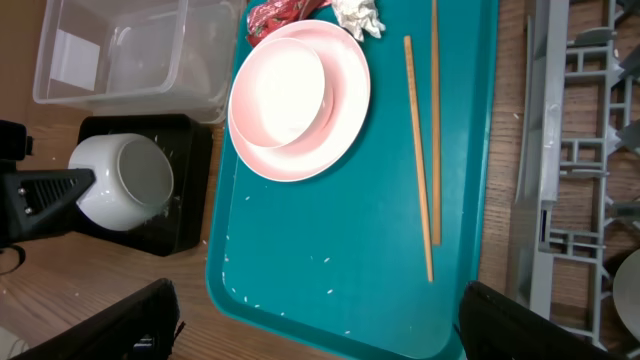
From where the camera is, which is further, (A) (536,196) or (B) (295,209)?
(B) (295,209)

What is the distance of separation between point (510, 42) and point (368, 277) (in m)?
0.255

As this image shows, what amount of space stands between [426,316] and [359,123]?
0.192m

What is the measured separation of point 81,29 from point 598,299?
740mm

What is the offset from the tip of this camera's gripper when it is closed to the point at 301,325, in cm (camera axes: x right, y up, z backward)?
(-1.7, -12.5, -25.6)

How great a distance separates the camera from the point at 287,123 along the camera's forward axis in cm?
37.5

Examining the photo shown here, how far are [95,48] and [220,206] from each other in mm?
390

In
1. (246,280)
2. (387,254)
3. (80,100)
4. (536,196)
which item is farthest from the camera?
(80,100)

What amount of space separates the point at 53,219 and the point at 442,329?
0.393 meters

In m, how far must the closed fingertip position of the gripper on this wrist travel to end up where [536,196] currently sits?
0.163

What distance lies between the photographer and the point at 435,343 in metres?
0.290

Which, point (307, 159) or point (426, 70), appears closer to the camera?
point (426, 70)

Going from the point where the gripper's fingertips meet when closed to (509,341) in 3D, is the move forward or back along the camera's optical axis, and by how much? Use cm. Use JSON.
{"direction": "back", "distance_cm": 2.3}

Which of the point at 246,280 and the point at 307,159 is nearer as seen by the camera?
the point at 307,159

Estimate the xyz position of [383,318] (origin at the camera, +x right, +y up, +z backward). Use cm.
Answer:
(6.4, -13.5, -31.3)

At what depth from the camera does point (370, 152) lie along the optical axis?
13.30 inches

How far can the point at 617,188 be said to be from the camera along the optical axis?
245 millimetres

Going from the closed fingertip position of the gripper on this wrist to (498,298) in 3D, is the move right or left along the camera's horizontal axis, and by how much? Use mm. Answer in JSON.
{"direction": "right", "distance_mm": 44}

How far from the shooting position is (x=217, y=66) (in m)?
0.415

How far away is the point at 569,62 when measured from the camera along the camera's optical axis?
26.0cm

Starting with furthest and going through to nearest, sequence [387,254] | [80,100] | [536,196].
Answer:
[80,100] > [387,254] > [536,196]

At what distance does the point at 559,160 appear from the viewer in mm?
182

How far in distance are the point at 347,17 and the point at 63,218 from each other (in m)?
0.363

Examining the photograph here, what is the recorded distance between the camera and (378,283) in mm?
319

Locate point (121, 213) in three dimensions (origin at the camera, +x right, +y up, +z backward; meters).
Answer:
(-0.210, -0.038, -0.346)

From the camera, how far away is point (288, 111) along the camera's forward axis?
0.375 metres

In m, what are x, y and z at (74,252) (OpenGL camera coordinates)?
(-0.435, -0.133, -0.576)
